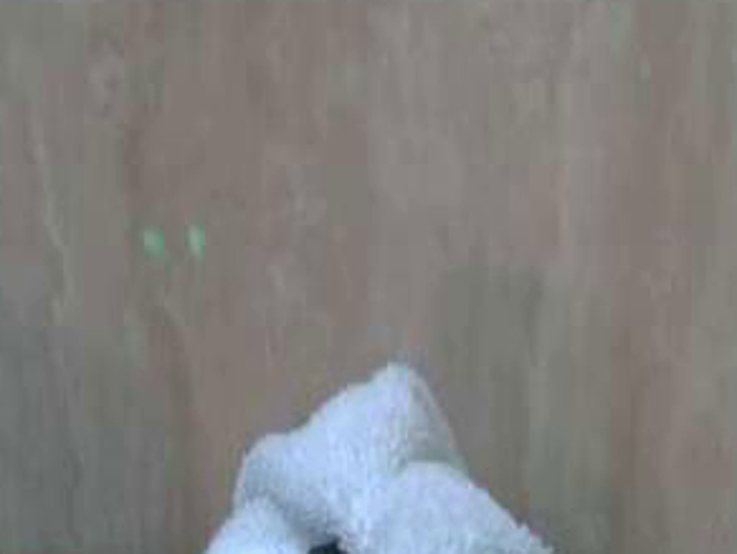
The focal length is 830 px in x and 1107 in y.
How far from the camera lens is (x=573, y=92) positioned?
1.004 ft

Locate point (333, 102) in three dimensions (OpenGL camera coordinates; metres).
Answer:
(-0.014, 0.050, -0.315)

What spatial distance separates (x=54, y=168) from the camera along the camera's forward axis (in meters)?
0.333

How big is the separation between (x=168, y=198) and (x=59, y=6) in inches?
2.70

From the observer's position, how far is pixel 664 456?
1.152 feet

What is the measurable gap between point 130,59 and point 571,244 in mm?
179

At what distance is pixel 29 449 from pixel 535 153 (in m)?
0.250

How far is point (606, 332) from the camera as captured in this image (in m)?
0.335

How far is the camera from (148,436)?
37.0cm

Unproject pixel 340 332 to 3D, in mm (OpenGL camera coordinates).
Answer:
(-12, -18, -346)

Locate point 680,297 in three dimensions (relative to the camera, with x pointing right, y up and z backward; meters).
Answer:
(0.121, -0.006, -0.328)

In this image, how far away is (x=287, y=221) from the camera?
1.090 feet

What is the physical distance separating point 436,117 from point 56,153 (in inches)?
6.04

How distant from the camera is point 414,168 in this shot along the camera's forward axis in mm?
320

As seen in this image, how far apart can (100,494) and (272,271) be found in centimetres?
12.5

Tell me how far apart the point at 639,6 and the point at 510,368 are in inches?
4.61

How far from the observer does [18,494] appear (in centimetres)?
38.7

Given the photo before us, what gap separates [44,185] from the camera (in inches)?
13.25
